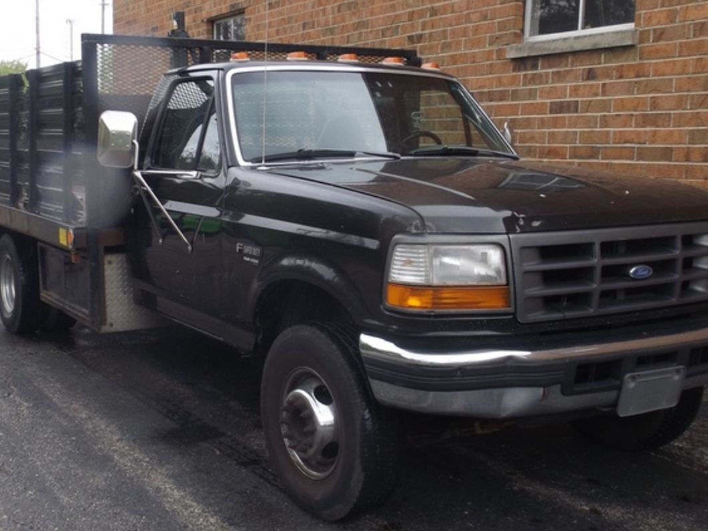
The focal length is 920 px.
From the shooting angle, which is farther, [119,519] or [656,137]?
[656,137]

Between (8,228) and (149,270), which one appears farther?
(8,228)

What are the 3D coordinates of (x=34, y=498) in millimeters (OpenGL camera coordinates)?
(-1434, -1048, -4044)

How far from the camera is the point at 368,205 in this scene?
358 cm

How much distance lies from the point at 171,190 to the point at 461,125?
5.56 feet

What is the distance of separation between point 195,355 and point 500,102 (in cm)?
342

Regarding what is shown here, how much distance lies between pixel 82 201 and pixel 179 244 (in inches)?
37.5

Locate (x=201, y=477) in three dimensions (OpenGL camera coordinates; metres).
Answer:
(-0.73, -1.01, -4.35)

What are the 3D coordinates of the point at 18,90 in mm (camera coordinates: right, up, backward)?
(-2432, 1270, -6509)

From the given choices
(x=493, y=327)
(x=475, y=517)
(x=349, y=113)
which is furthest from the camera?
(x=349, y=113)

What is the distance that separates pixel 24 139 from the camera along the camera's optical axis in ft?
21.1

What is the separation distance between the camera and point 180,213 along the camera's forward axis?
4.90m

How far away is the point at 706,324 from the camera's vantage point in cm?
393

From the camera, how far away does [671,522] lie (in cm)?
405

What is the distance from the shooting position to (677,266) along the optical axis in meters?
3.84

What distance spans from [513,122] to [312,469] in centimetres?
475

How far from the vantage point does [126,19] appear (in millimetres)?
15487

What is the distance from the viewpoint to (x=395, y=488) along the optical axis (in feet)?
12.6

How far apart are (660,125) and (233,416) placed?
3.69 meters

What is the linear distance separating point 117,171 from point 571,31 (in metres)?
4.10

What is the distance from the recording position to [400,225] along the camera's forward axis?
134 inches

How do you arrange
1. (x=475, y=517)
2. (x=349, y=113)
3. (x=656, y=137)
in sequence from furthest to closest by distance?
(x=656, y=137) → (x=349, y=113) → (x=475, y=517)

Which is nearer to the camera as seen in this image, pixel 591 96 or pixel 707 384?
pixel 707 384
